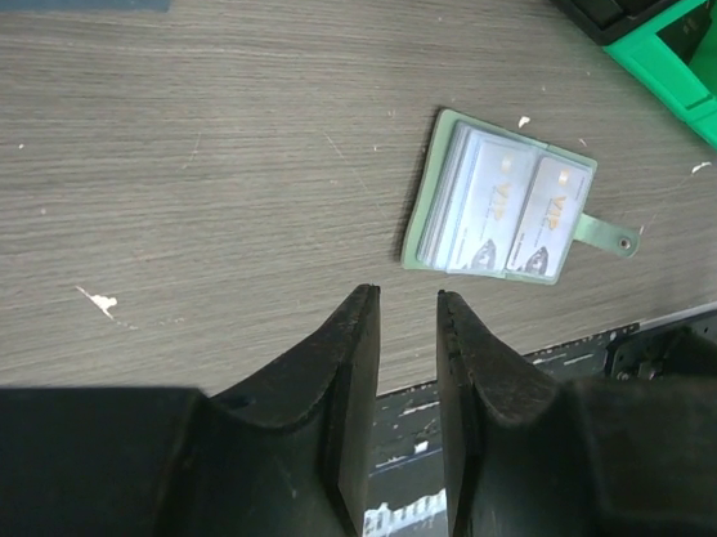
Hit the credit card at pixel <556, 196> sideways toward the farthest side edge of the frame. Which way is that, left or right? left
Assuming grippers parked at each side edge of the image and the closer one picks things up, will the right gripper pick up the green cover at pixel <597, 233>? yes
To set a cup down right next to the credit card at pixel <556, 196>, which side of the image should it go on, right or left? right
